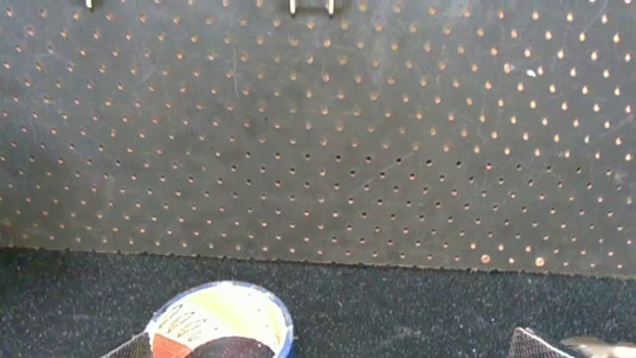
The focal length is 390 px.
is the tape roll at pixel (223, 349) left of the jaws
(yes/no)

yes

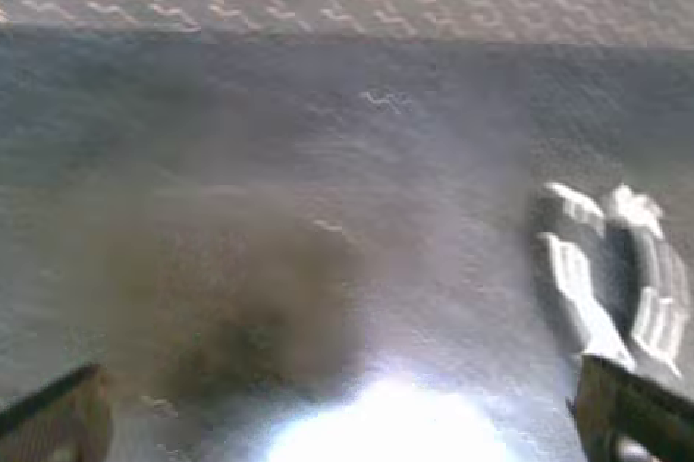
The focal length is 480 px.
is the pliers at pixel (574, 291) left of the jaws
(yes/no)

no

